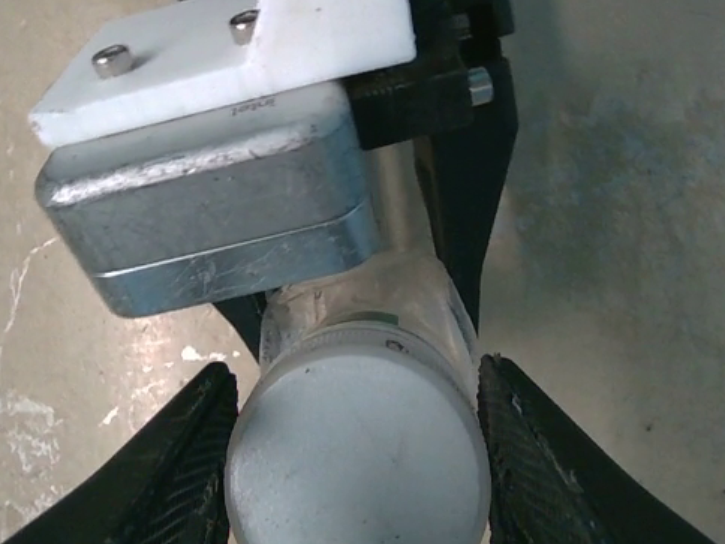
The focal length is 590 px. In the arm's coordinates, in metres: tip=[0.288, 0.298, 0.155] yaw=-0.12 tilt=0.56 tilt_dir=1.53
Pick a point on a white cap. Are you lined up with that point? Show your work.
White cap: at (358, 472)
Spot straight below the gripper: (359, 391)
Error right in the picture ≈ 0.000 m
Error up in the picture ≈ -0.008 m
Picture right, in the arm's axes = (cos(yaw), sin(yaw)) = (cos(-0.12), sin(-0.12)) = (0.993, -0.120)
Picture up, in the arm's axes = (-sin(yaw), cos(yaw)) = (0.120, 0.993)
Move = error right * picture right + error up * picture up = 0.000 * (0.993, -0.120) + (-0.008) * (0.120, 0.993) = (-0.001, -0.008) m
New position = tip + move = (0.288, 0.298) + (-0.001, -0.008) = (0.287, 0.290) m
Distance to move = sqrt((-0.001)^2 + (-0.008)^2) = 0.008 m
Lined up (within 0.02 m)? 0.008 < 0.02, so yes
